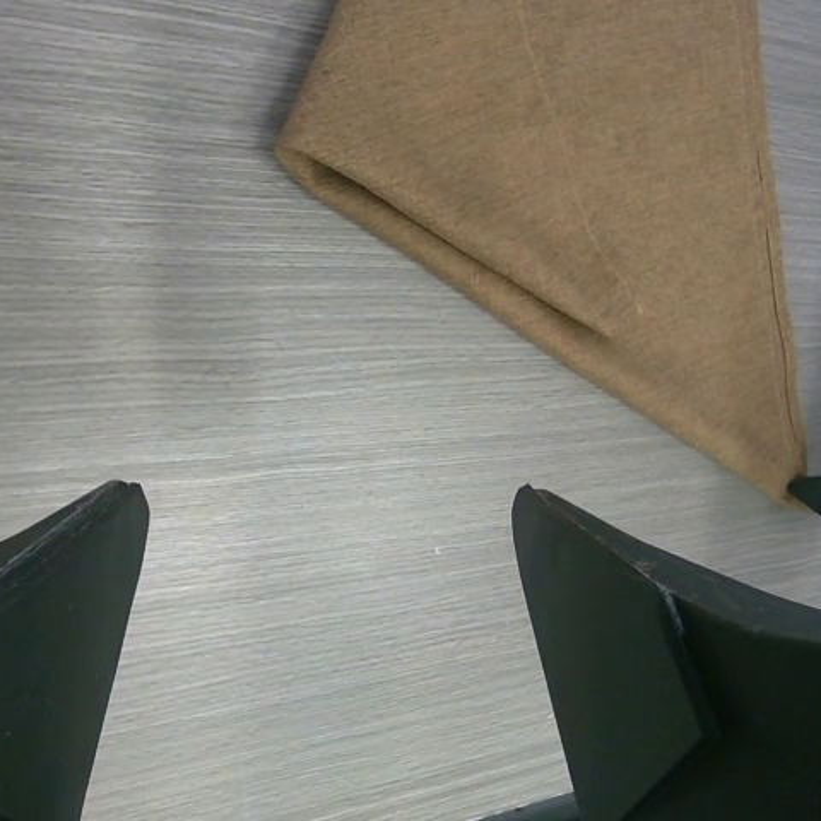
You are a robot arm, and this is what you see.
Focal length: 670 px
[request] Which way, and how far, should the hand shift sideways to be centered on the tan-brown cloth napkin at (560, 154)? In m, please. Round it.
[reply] Maybe 0.12 metres right.
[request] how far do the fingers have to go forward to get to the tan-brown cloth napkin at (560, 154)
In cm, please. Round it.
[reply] 25 centimetres ahead.
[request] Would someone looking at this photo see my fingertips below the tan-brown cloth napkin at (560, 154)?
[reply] Yes.
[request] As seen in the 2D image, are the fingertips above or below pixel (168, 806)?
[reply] The fingertips appear above pixel (168, 806) in the 2D image.
